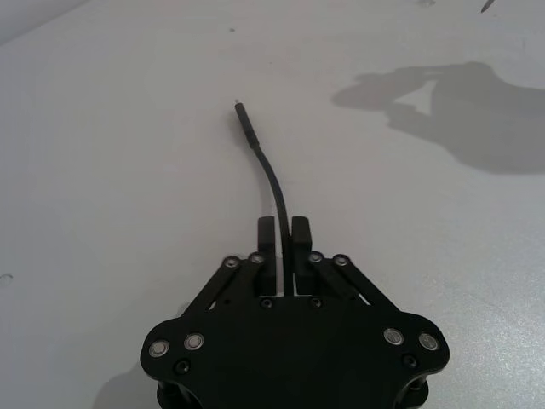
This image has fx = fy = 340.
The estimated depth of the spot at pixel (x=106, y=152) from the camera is 240 mm.
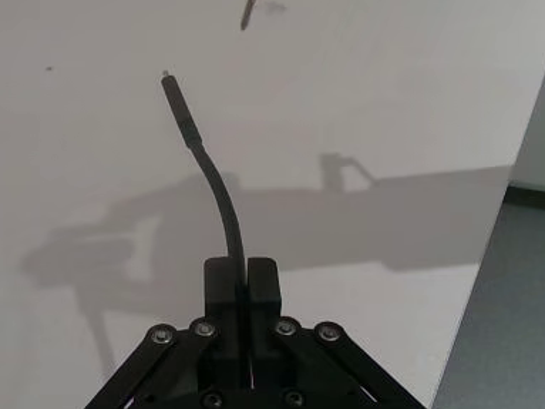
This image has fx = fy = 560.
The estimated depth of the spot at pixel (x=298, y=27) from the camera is 490 mm.
